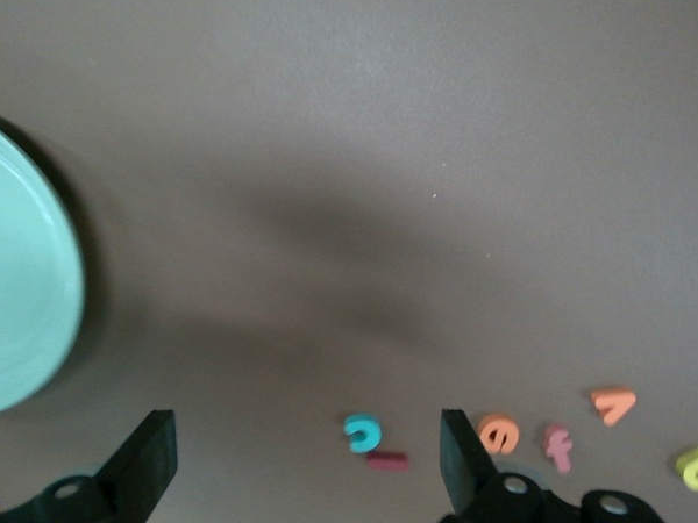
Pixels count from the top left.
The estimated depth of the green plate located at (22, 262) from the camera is 265mm.
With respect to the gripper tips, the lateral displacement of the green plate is 176mm to the left.
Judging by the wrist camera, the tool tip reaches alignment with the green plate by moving up.
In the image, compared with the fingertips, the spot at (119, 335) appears higher.
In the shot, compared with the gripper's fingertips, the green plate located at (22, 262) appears higher.
